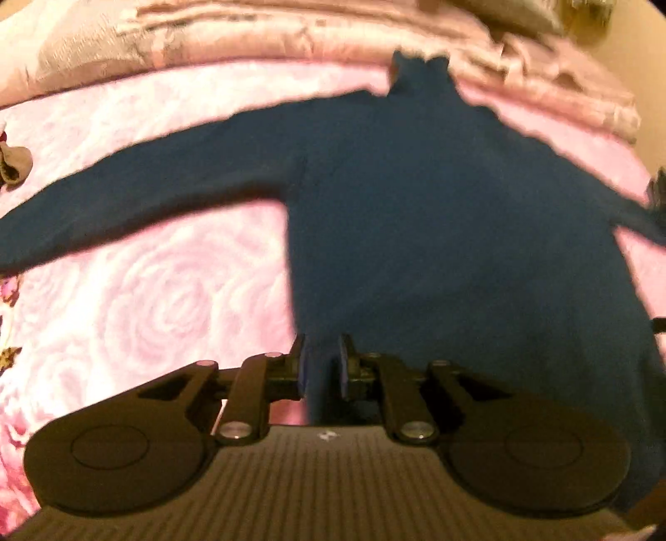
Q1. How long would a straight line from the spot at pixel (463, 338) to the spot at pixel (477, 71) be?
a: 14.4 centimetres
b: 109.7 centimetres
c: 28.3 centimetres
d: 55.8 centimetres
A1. d

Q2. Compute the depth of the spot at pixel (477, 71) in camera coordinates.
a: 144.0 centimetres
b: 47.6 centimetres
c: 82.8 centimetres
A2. b

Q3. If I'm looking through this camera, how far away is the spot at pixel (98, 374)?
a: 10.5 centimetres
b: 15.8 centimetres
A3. b

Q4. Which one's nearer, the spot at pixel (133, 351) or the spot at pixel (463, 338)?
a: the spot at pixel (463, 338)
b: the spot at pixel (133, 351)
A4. b

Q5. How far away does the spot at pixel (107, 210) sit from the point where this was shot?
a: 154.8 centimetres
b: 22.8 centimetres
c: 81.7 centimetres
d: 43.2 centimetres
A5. b

